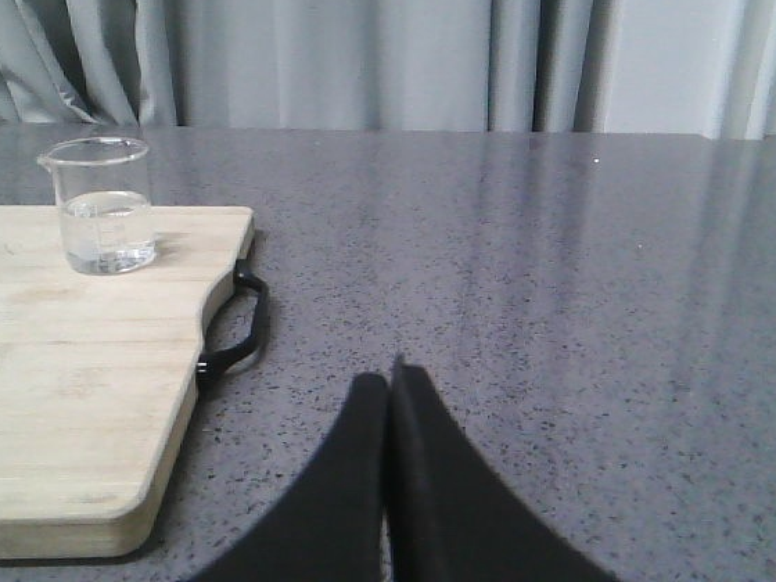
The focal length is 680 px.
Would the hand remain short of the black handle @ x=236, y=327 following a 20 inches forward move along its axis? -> no
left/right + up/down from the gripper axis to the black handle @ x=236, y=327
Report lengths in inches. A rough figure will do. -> left: 3 inches, down: 4 inches
